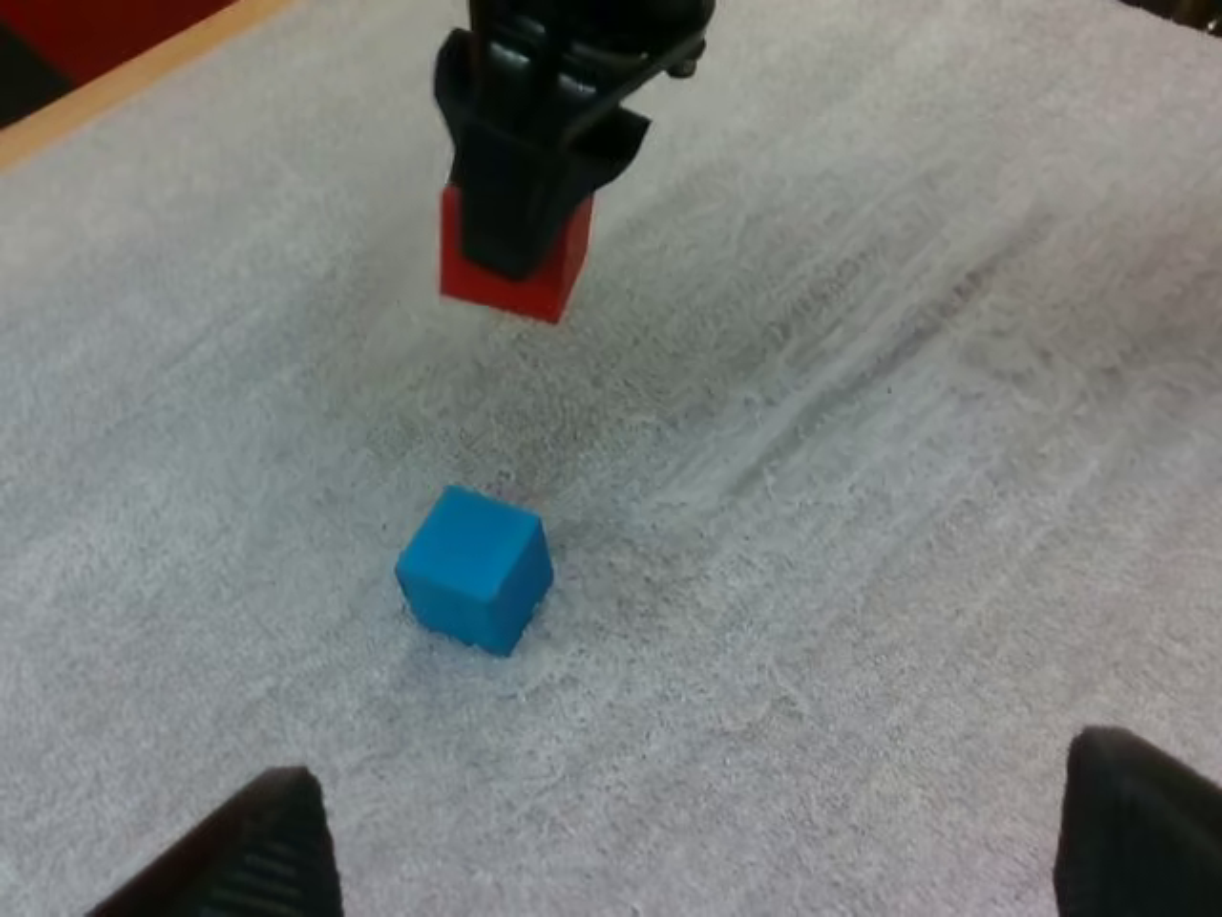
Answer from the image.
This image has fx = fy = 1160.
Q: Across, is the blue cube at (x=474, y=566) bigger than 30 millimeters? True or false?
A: true
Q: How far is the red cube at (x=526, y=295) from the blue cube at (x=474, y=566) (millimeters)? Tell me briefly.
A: About 104 millimeters, straight-line.
